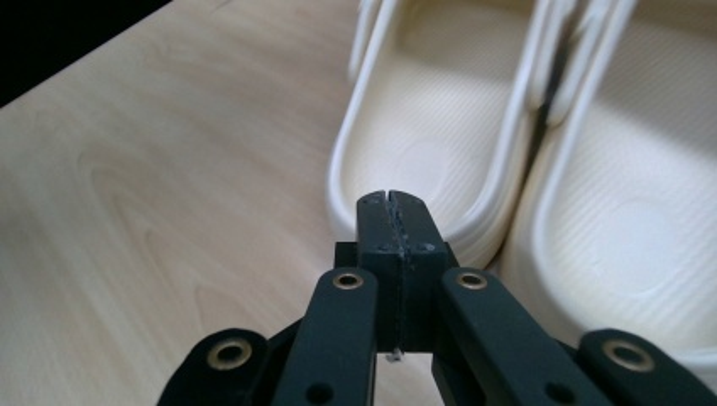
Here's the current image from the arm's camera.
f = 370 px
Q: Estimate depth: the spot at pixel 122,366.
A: It's about 183 millimeters away.
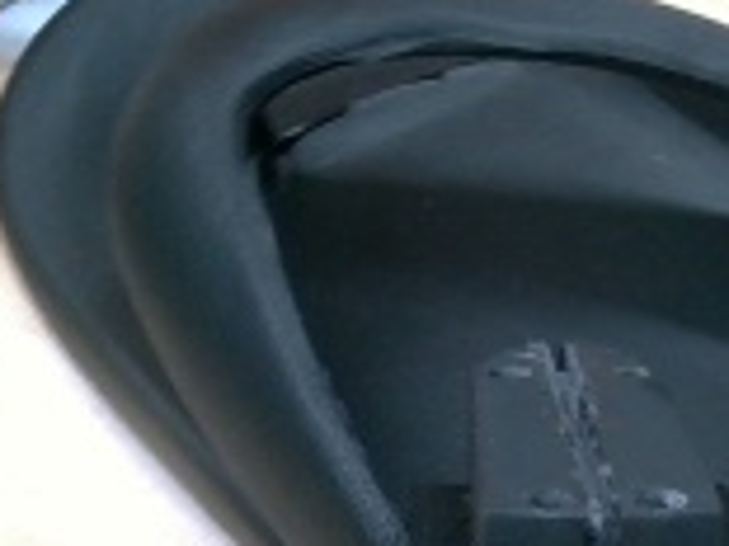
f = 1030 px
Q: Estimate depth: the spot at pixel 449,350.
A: It's about 169 millimeters away.
